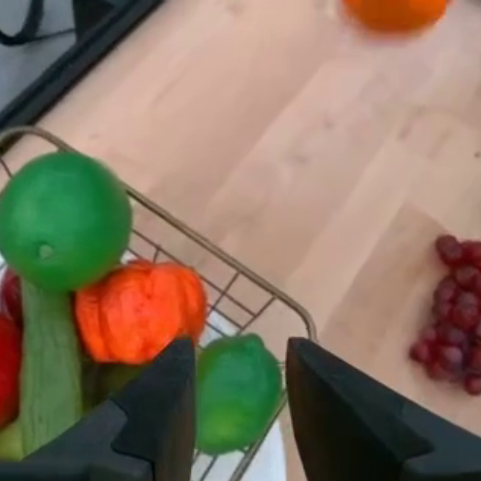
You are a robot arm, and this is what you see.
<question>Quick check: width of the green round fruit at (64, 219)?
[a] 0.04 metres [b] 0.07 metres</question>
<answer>[b]</answer>
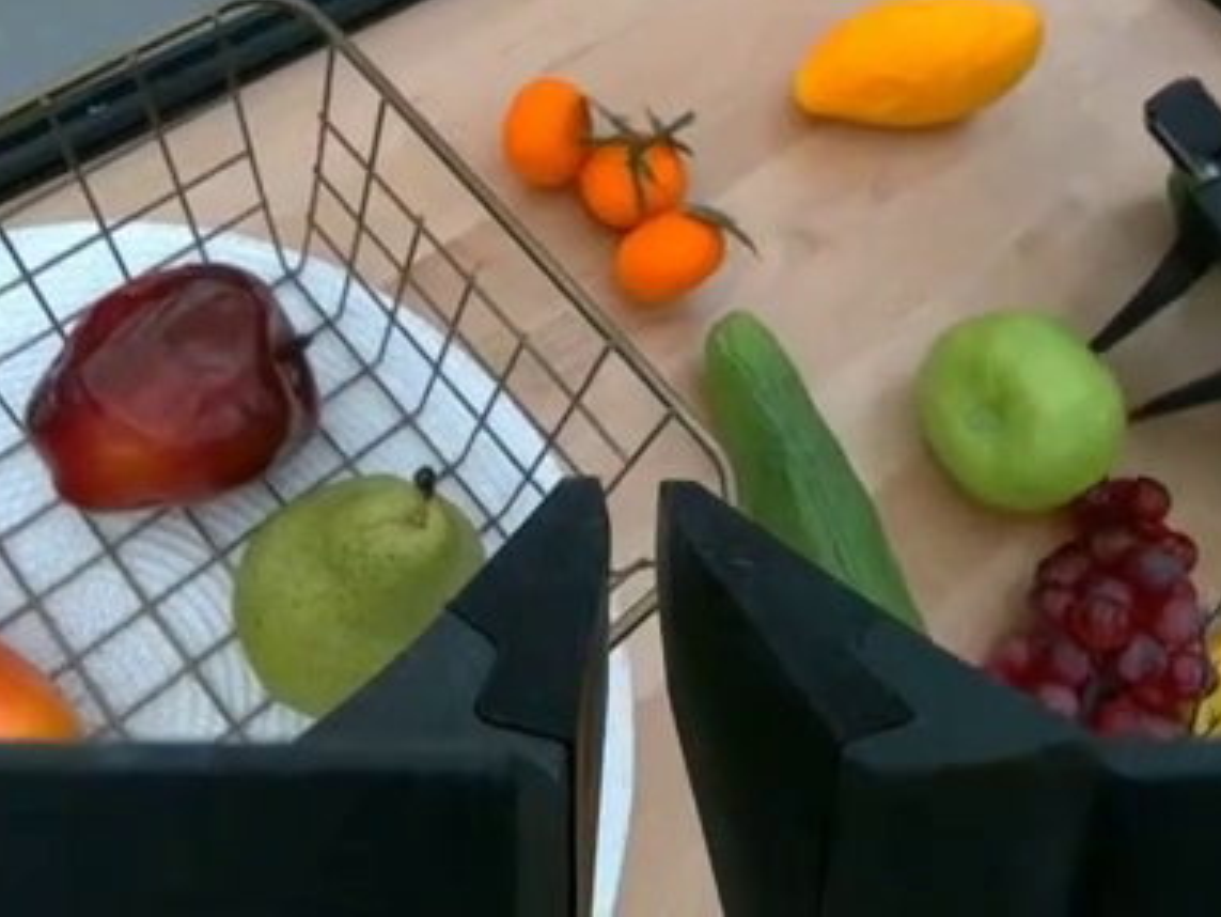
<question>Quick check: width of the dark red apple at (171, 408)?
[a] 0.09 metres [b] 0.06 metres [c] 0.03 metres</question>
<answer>[a]</answer>
